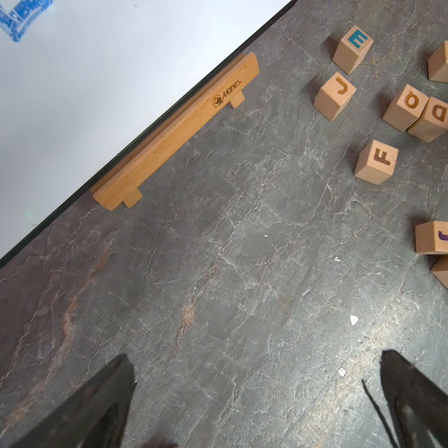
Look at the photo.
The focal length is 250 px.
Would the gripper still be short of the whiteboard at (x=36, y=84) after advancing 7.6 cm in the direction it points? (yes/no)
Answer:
yes
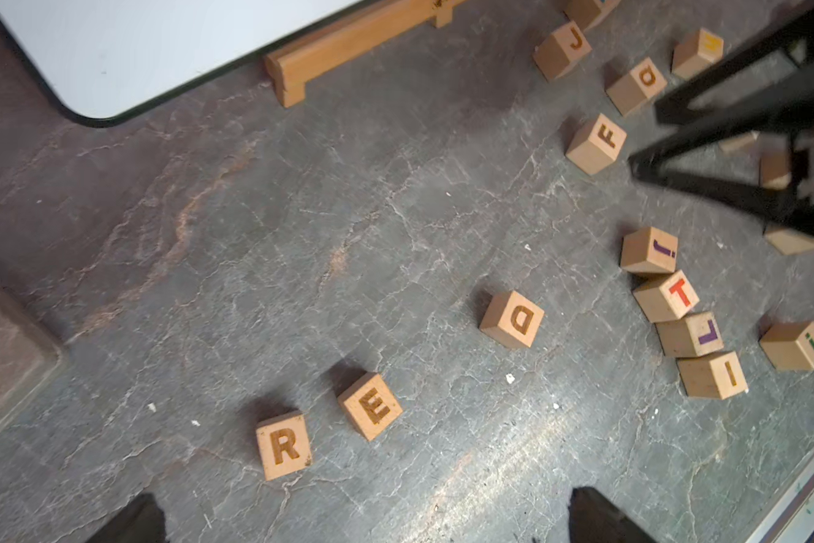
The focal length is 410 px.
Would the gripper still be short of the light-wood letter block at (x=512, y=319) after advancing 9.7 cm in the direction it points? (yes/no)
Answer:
yes
